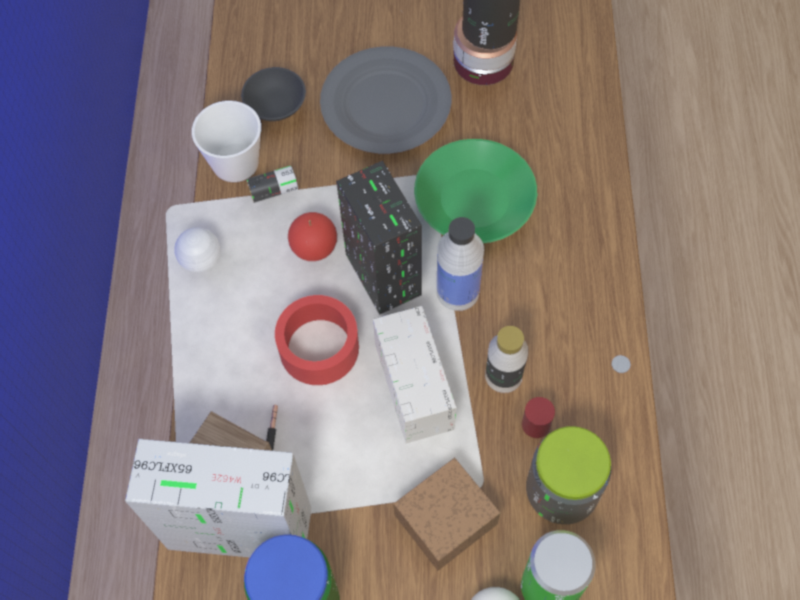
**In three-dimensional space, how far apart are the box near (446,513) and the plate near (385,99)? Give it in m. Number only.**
0.60

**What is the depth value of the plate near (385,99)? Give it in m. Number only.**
1.50

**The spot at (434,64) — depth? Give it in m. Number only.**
1.51

